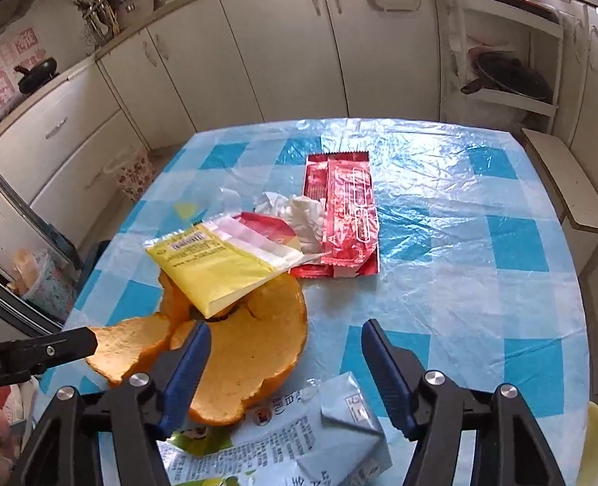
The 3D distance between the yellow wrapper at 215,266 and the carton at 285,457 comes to 114 mm.
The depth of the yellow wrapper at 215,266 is 160 mm.
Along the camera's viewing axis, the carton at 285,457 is 91 mm out.
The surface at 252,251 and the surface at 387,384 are 121 mm apart.
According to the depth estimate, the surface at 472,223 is 196 mm from the camera.
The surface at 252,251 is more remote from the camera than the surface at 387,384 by 94 mm.
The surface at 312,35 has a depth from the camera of 745 mm.
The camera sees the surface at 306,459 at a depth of 86 mm.
